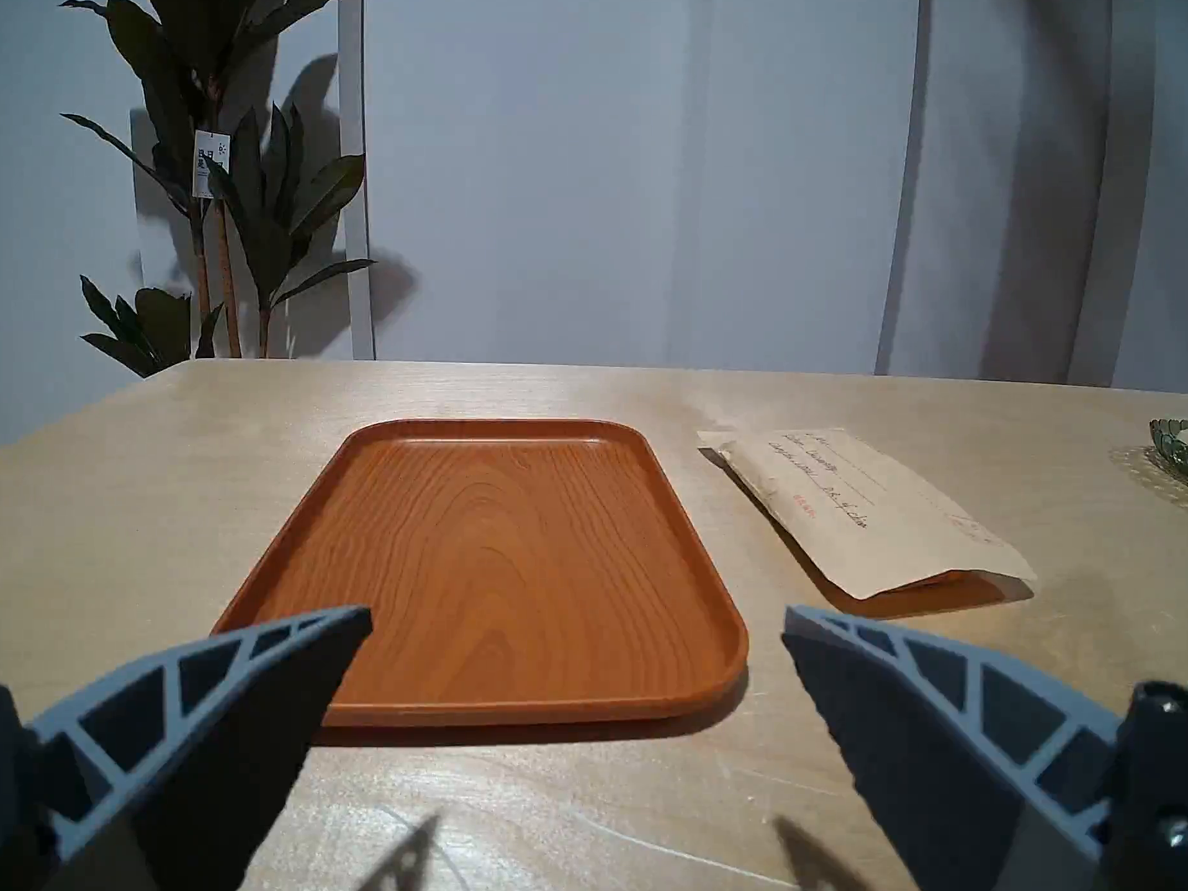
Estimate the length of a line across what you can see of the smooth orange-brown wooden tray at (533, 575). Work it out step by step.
Actual size ~ 17.3 cm
Edge pixels: (247, 578), (712, 565)
Size in pixels = sqrt((712 - 247)**2 + (578 - 565)**2) = 465 px
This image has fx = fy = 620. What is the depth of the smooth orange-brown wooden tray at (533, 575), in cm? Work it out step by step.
Depth = focal length * actual size / size in pixels = 620 * 17.3 / 465 = 23.1 cm
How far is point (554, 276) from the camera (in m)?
1.626
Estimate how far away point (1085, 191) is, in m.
1.691
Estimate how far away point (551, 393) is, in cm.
49.3
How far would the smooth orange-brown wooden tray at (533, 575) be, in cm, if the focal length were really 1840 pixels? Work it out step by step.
Depth = focal length * actual size / size in pixels = 1840 * 17.3 / 465 = 68.5 cm
